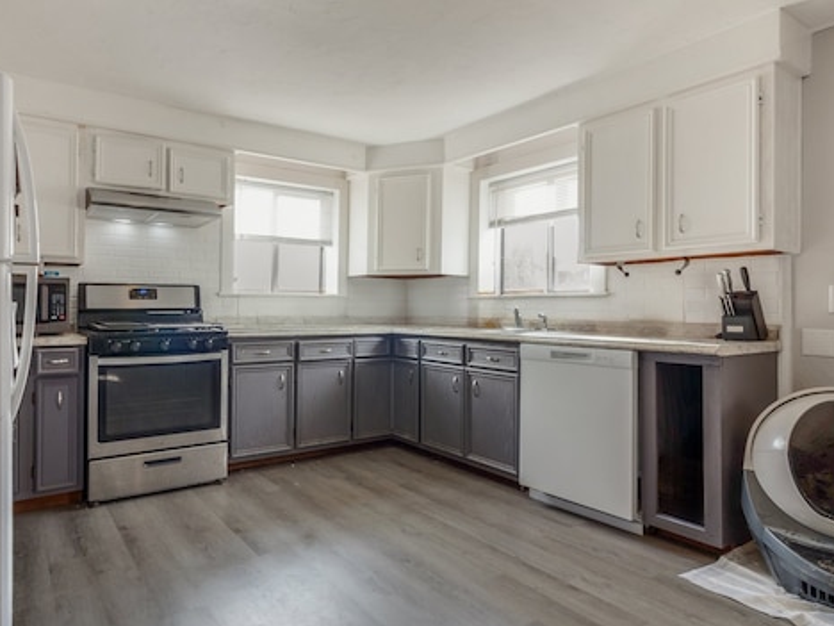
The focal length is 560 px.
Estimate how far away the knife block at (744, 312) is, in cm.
270.5
